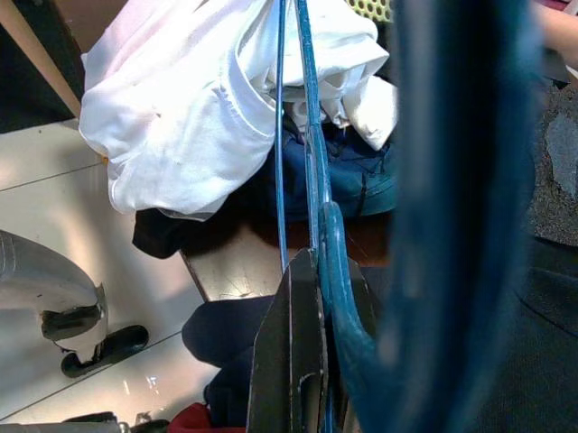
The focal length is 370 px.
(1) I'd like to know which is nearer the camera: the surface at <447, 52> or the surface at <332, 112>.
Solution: The surface at <447, 52>
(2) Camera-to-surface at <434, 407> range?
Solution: 7.2 centimetres
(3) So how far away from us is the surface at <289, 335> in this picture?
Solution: 7.1 centimetres
